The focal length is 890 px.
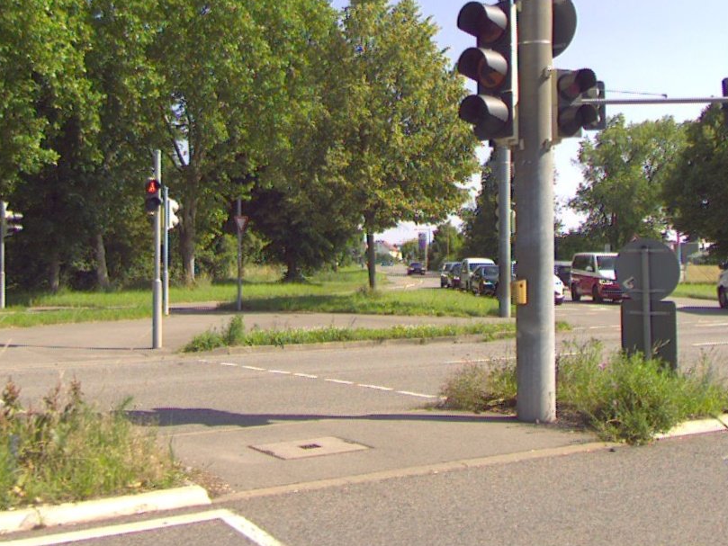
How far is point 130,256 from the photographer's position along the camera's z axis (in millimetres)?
64992

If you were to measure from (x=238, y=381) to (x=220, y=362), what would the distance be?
2637 mm

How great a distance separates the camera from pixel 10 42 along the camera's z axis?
82.2 feet

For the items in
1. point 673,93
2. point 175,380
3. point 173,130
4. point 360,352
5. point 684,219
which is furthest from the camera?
point 684,219

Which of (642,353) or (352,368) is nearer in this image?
(642,353)

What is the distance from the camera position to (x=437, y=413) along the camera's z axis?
316 inches

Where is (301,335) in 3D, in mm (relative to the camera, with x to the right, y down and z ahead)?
(-1198, 1119, 16494)

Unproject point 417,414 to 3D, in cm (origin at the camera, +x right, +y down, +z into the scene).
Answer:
(44, 118, 791)

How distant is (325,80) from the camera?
1133 inches

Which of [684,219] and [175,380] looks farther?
[684,219]

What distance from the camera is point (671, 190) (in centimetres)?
7033

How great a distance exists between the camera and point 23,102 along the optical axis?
28.3 metres

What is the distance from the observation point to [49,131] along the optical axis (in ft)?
107

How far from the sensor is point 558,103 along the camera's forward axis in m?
7.78

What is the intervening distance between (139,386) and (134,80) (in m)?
22.2

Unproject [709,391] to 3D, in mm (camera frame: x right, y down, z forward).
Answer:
(3101, 1028, 8685)

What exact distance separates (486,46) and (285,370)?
5268 millimetres

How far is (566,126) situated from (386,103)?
20.2 meters

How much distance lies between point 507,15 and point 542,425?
3.40 metres

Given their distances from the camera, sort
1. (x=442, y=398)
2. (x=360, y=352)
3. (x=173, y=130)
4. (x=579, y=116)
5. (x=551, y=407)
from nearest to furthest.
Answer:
(x=579, y=116)
(x=551, y=407)
(x=442, y=398)
(x=360, y=352)
(x=173, y=130)

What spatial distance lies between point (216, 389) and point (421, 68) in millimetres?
18491

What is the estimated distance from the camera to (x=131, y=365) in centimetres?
1213

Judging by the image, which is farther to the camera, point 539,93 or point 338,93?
point 338,93
